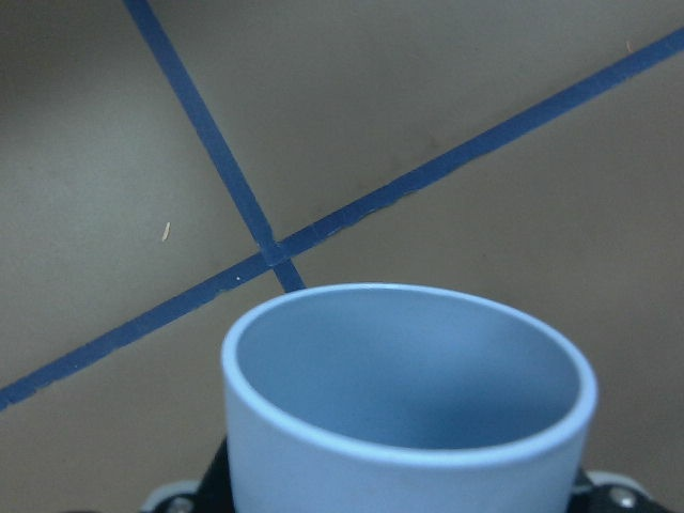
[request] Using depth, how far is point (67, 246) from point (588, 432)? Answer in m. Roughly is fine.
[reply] They're about 0.27 m apart.
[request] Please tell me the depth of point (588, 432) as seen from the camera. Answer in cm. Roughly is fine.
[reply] About 24 cm.
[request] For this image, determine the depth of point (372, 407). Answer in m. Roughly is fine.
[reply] It's about 0.14 m away.
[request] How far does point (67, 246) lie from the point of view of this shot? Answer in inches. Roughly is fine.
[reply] About 9 in from the camera.
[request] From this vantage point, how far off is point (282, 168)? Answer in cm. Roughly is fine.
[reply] Around 24 cm.
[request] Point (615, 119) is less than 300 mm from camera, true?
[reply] Yes
